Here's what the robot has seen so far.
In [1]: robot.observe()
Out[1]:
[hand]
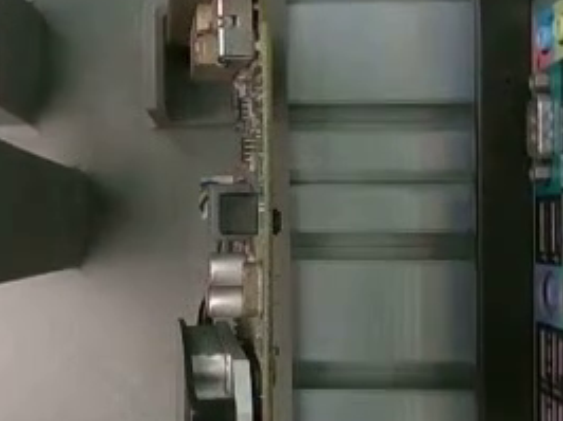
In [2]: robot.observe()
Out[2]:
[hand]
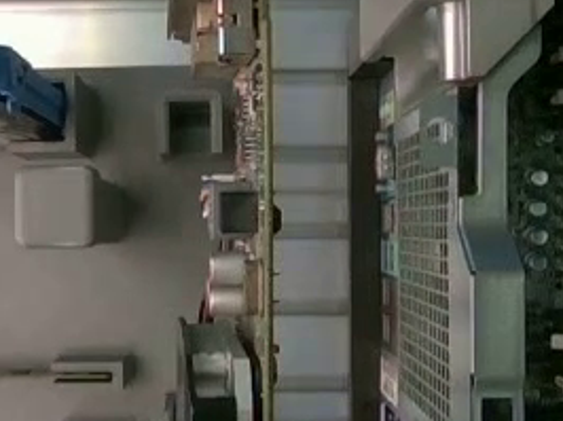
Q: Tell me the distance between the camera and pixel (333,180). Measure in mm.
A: 436 millimeters.
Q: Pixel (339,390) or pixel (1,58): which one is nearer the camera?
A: Pixel (1,58).
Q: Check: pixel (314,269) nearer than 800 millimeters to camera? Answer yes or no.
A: Yes.
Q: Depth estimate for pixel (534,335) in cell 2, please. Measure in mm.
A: 419 millimeters.
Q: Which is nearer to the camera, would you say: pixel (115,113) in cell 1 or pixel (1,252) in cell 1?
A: Pixel (1,252) in cell 1.
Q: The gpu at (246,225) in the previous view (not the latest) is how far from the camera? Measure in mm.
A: 157 millimeters.
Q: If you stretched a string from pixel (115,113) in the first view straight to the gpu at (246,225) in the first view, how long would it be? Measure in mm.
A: 110 millimeters.
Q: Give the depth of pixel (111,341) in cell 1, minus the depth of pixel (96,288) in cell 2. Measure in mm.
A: -172 millimeters.
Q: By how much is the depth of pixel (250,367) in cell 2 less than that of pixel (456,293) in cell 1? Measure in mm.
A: 115 millimeters.
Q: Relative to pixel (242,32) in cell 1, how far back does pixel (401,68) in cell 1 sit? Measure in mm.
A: 108 millimeters.
